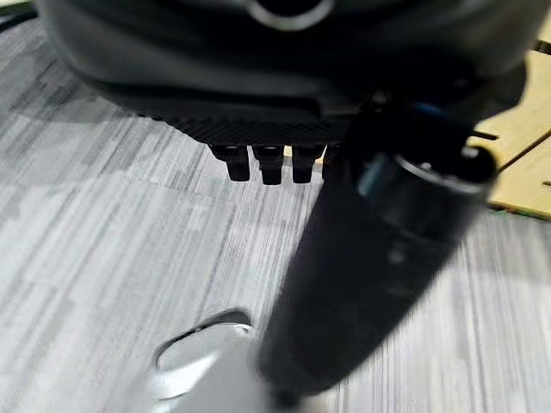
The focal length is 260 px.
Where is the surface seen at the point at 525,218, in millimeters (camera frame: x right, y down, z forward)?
(729, 6, 817)

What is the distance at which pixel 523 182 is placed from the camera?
0.68 meters

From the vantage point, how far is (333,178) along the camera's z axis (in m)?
0.06

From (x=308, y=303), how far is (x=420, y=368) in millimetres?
683

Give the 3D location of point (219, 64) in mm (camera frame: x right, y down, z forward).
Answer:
(-12, -27, 47)

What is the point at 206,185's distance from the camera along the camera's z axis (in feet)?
2.46

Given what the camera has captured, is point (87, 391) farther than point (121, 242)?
No

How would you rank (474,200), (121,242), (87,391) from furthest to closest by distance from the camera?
(121,242) > (87,391) > (474,200)

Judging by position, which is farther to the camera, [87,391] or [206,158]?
[206,158]

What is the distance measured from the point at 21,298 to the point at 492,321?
3.626 feet

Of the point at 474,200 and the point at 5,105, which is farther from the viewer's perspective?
the point at 5,105

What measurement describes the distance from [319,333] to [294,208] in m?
0.68

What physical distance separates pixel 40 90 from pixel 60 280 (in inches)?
26.24

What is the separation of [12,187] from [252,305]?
0.71 m

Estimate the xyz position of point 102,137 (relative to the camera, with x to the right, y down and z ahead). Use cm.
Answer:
(-55.9, -23.8, 78.6)

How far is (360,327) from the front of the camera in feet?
0.21

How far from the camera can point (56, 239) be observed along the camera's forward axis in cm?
63.8

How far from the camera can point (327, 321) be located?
0.218 feet

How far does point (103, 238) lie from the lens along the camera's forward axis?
2.135 ft

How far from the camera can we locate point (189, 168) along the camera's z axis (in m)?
0.77

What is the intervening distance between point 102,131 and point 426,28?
3.227 feet

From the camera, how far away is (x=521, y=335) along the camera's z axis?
0.66 metres

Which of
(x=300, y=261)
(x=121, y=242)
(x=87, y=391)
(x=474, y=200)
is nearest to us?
(x=474, y=200)
